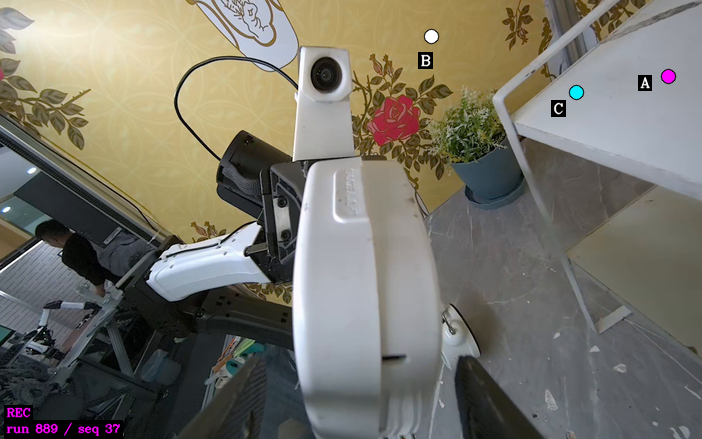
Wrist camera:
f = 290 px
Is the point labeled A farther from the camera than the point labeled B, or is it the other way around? point labeled B
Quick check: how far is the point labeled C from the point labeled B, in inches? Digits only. 20.3
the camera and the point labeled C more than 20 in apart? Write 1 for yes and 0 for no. 0
